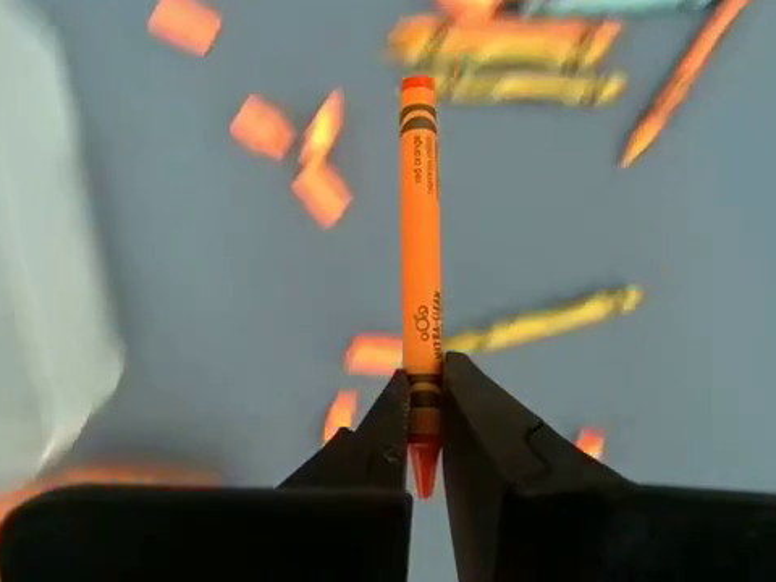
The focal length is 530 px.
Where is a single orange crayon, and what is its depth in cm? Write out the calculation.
Location: (419, 277)
Edges: (418, 76), (424, 497)
Span in the image = √((424 − 418)² + (497 − 76)²) = 421 px
True span ≈ 8.6 cm
Depth = focal length × true span ÷ span in the image = 530 × 8.6 ÷ 421 = 10.8 cm
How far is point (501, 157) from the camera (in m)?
0.23
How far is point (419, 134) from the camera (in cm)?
10.9
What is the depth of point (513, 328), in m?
0.23
